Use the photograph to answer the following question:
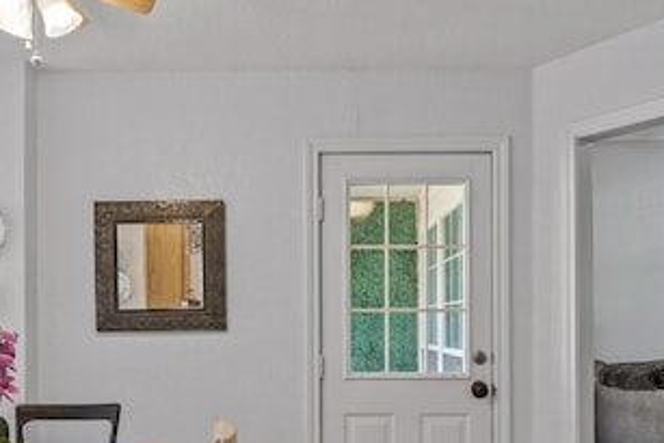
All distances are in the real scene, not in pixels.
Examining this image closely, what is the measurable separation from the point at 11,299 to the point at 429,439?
2044mm

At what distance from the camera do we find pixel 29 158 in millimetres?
3330

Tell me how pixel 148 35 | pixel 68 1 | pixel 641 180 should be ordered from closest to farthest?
pixel 68 1, pixel 148 35, pixel 641 180

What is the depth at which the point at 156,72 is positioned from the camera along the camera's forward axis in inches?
136

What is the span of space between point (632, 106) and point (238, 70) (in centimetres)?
174

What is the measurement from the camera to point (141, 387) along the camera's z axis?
3300mm

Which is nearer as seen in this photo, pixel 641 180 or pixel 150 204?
pixel 150 204

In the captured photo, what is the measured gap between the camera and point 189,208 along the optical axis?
3386mm

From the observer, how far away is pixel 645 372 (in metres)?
5.46

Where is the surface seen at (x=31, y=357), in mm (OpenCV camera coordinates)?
(-1390, 631, 3197)

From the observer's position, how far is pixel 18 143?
3284 millimetres

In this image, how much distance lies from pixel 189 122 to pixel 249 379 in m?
1.26

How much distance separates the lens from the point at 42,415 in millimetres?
2695

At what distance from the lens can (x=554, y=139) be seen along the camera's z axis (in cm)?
338

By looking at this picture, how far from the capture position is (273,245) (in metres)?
3.40

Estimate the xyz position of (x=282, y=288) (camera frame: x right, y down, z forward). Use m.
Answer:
(-0.24, 0.33, 3.38)

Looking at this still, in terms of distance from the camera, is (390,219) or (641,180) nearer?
(390,219)

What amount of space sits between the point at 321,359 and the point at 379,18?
152 cm

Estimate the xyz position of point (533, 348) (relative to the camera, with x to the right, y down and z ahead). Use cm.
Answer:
(94, 61, 334)

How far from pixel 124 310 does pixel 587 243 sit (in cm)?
216

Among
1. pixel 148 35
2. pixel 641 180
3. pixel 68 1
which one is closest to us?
pixel 68 1

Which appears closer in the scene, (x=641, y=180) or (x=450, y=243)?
(x=450, y=243)

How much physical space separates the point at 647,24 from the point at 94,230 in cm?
256
